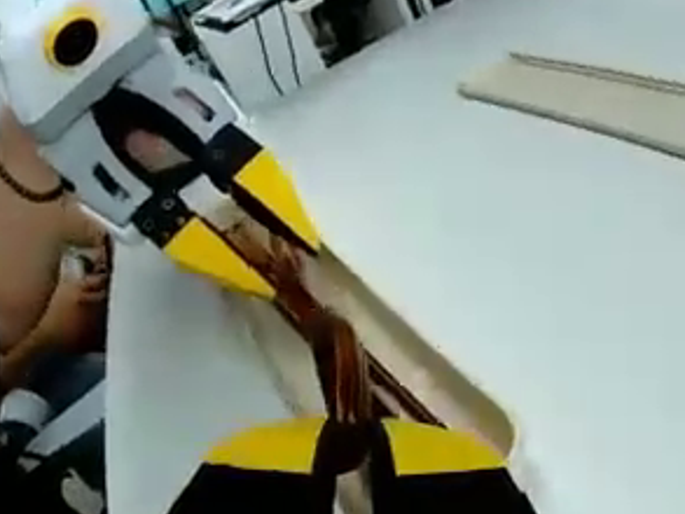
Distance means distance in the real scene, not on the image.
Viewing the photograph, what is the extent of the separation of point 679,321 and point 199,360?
0.689ft

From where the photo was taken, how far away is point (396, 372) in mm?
180

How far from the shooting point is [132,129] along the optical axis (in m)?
0.231

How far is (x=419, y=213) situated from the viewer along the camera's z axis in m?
0.248

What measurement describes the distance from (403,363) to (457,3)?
1.603ft

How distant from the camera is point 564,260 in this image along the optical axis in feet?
0.592

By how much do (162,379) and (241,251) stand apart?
9.4cm

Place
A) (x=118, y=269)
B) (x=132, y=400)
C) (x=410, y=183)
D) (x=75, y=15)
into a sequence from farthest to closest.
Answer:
1. (x=118, y=269)
2. (x=410, y=183)
3. (x=132, y=400)
4. (x=75, y=15)

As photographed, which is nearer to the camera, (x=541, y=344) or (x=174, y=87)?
(x=541, y=344)

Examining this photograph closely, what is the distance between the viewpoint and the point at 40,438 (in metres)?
0.393

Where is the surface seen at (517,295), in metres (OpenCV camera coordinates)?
(0.067, 0.016, 0.180)

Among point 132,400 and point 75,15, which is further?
point 132,400

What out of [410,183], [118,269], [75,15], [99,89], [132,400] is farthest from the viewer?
[118,269]

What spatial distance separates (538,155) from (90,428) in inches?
15.99

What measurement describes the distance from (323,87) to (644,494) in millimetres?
451

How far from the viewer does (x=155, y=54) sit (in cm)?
21.5

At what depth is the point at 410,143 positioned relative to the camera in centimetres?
30.6

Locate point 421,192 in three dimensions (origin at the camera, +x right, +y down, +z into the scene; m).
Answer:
(0.043, -0.034, 0.261)

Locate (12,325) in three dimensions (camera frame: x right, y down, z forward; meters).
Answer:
(-0.283, 0.068, 0.355)

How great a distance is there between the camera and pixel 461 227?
0.225 metres

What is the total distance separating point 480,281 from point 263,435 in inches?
4.83

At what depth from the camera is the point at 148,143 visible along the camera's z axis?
24.2 centimetres

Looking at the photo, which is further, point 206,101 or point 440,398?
point 206,101
